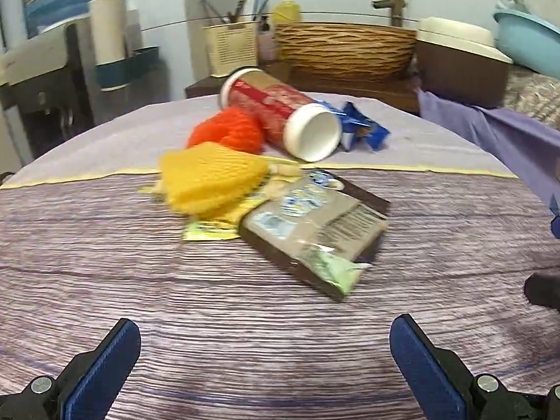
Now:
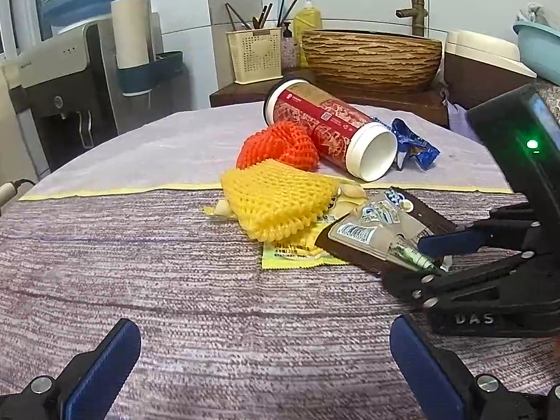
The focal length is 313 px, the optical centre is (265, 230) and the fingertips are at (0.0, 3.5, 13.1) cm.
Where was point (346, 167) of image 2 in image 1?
[286, 148]
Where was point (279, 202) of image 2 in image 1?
[202, 178]
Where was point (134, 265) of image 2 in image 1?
[81, 239]
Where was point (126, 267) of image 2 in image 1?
[75, 241]
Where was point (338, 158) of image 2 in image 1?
[279, 139]
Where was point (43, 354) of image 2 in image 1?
out of view
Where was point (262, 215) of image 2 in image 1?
[185, 189]
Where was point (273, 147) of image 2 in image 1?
[215, 131]
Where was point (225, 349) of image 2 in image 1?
[139, 309]
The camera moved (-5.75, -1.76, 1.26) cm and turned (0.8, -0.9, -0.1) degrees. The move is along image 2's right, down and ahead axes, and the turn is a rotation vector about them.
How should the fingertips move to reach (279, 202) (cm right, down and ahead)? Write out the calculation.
In image 1: (202, 178)
Lens distortion: small
Without the rotation = (202, 178) rotated by (-0.8, 0.9, 0.1) degrees = (207, 183)
Disparity in x = 207 - 279 = -72 px
Pixels from centre = 207 - 265 = -58 px
Depth = (focal length * move right - pixels from centre * move ahead) / disparity = (313 * (-5.75) - (-58) * 1.26) / (-72) = (-1799.75 - (-73.08)) / (-72) = -1726.67 / (-72) = 24.0 cm
Right of the camera = (x - centre x) * depth / focal length = (279 - 265) * 24.0 / 313 = 1.1 cm
Down from the camera = (y - centre y) * depth / focal length = (202 - 230) * 24.0 / 313 = -2.1 cm
From the fingertips = (right, down, depth) - fingertips = (1.1, -2.1, 24.0) - (0.0, 3.5, 13.1) = (1.1, -5.6, 10.9) cm
Would the fingertips close on that exact spot? no
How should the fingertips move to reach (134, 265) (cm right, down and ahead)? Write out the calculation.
In image 1: (81, 239)
Lens distortion: too large to triangulate
Estimated depth ≈ 24.5 cm
Right of the camera ≈ -11.0 cm
Down from the camera ≈ 2.9 cm
From the fingertips = (right, down, depth) - fingertips = (-11.0, 2.9, 24.5) - (0.0, 3.5, 13.1) = (-11.0, -0.6, 11.4) cm
Would the fingertips close on that exact spot? no
